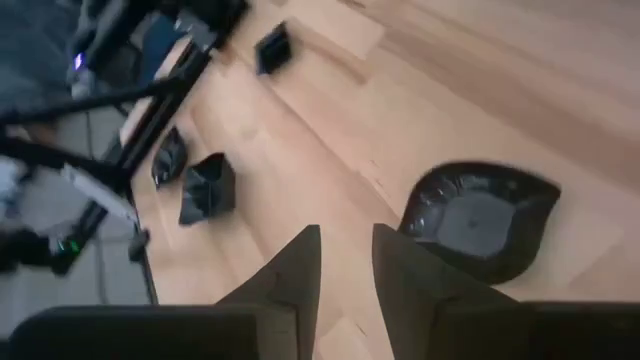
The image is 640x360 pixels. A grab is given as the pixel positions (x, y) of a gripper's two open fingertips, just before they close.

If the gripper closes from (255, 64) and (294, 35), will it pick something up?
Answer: Yes

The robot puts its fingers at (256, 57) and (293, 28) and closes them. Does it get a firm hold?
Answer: Yes

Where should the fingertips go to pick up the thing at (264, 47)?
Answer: [[252, 65], [298, 39]]

